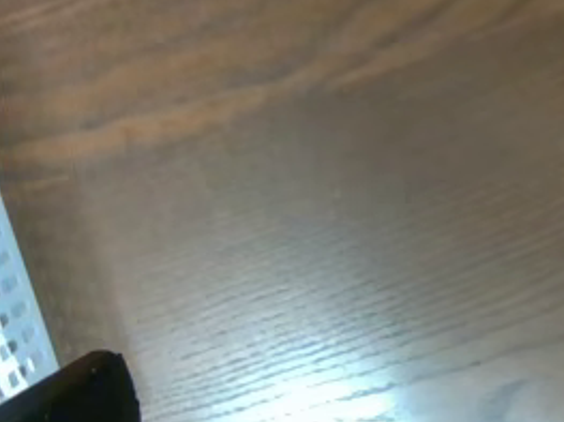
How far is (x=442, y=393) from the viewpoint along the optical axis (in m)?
0.373

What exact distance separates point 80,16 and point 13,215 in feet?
0.360

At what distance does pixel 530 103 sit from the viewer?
13.34 inches

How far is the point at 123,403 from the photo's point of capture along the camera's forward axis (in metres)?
0.101

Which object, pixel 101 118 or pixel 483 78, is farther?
pixel 101 118

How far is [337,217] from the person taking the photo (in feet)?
1.199

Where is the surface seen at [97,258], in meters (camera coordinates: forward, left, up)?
(0.390, 0.094, -0.024)

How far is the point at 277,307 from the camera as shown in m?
0.379

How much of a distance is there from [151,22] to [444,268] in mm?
197

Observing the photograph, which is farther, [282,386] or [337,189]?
[282,386]

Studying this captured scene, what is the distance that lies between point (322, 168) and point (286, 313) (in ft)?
0.263

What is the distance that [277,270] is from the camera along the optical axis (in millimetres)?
375

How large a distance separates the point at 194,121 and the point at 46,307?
0.128m

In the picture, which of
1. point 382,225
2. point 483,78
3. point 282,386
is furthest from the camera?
point 282,386

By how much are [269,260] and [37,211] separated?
0.123m

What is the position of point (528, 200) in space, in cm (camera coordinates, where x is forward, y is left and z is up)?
(34.8, -12.8, 0.5)

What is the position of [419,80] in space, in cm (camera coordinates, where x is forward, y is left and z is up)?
(34.6, -7.0, 6.7)

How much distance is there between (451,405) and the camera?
14.72 inches

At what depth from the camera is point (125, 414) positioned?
0.101m

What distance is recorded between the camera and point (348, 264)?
1.210ft

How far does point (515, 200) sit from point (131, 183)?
0.199 metres

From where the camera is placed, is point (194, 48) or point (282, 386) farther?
point (282, 386)

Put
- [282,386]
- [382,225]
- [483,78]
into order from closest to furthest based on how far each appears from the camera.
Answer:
1. [483,78]
2. [382,225]
3. [282,386]
